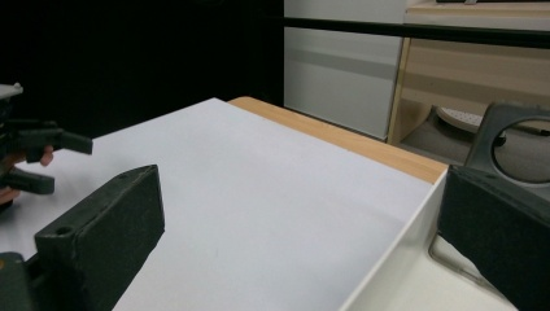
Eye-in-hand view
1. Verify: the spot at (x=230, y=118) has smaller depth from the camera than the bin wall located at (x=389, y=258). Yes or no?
no
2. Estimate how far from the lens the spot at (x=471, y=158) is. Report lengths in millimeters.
252 millimeters or so.
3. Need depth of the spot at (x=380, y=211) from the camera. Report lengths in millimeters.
The spot at (x=380, y=211) sits about 355 millimeters away.
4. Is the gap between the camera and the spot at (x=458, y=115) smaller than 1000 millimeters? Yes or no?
no
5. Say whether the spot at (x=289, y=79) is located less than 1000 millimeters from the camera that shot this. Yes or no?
no
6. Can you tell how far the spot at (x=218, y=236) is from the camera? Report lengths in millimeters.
335 millimeters, roughly.
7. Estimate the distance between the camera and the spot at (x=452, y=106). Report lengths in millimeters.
1304 millimeters or so.
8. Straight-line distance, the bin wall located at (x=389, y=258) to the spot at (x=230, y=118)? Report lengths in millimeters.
Somewhere around 486 millimeters.
